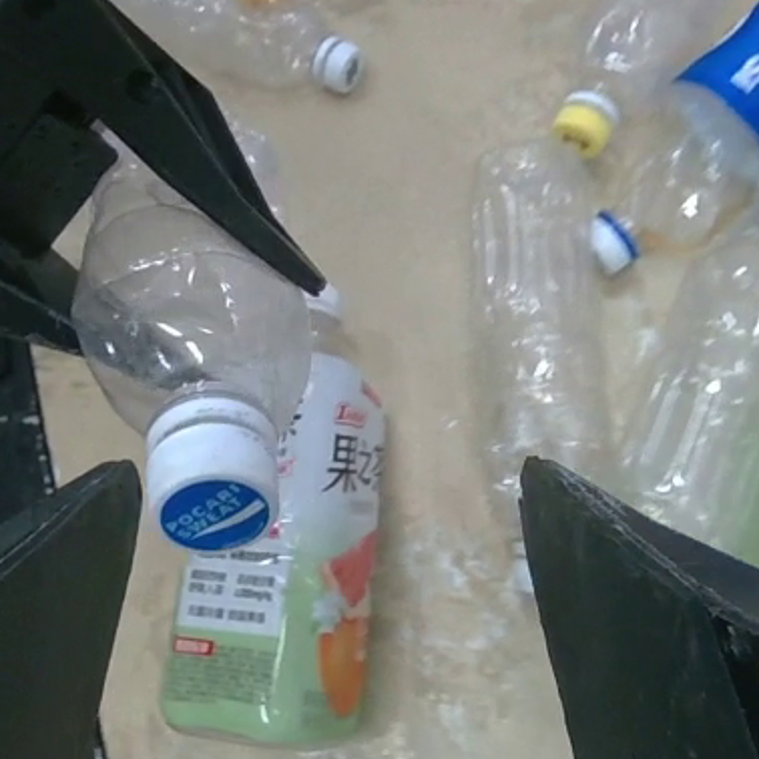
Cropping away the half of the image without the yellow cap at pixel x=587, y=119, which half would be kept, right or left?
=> Right
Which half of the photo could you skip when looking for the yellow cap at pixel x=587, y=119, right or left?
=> Left
